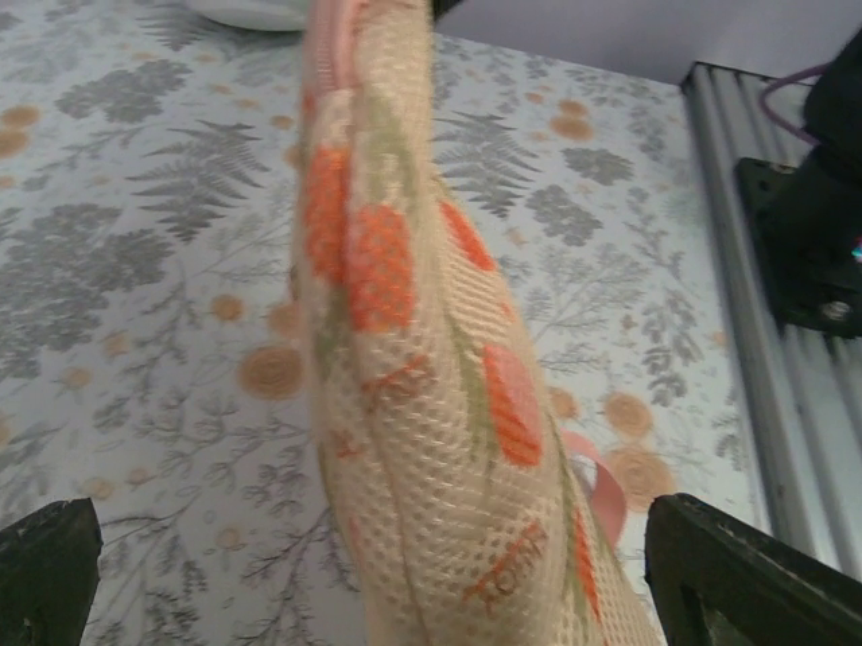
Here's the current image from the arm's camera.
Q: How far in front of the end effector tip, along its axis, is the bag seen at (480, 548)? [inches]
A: 0.4 inches.
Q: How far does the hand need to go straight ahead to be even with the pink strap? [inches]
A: 6.0 inches.
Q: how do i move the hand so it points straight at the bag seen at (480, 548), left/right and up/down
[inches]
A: 0.8 inches right; 0.6 inches down.
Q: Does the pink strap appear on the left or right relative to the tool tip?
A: Right.
